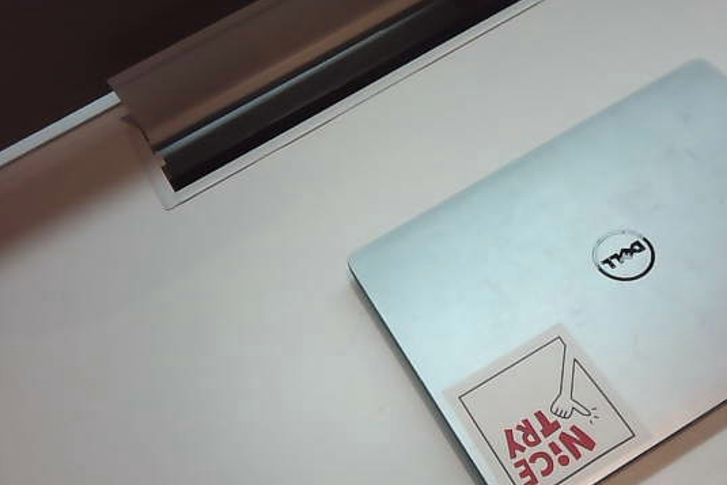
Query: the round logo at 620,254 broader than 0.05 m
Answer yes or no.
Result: no
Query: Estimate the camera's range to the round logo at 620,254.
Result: approx. 42.1 cm
